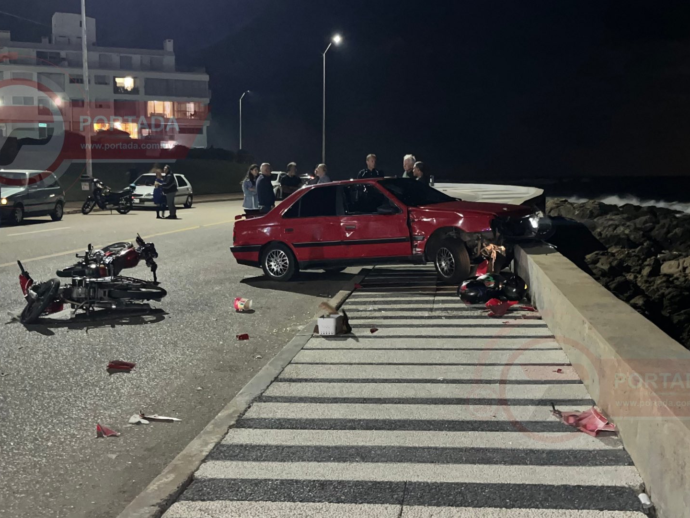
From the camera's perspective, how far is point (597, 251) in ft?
65.1

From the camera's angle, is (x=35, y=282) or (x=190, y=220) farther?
(x=190, y=220)

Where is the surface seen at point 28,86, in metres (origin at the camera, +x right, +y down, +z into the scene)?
(-30.70, -16.78, 79.21)

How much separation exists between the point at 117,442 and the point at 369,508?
6.65ft

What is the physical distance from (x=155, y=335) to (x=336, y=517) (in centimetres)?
518

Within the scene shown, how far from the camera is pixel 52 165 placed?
56441 mm

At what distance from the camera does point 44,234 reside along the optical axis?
20.4 meters

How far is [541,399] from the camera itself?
18.9ft

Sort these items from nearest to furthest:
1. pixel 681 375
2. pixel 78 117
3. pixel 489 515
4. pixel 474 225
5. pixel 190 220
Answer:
pixel 489 515, pixel 681 375, pixel 474 225, pixel 190 220, pixel 78 117

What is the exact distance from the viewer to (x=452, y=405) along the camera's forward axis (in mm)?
5701

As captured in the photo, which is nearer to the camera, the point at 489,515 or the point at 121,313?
the point at 489,515

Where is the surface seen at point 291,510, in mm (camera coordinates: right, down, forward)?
(-261, 1229, 3996)

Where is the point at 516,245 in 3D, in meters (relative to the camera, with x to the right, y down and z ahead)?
(2.45, -0.20, 11.72)

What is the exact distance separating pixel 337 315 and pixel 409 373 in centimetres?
175

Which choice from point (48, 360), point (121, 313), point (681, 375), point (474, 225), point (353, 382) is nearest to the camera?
point (681, 375)

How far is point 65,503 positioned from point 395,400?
95.7 inches

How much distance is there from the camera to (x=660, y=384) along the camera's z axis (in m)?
4.44

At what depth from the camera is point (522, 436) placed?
4.99 metres

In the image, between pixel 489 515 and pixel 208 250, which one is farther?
pixel 208 250

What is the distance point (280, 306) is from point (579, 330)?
5.01m

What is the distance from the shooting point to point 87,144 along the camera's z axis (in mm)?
38159

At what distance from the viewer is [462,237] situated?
1179 cm

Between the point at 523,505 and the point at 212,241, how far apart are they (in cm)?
1583
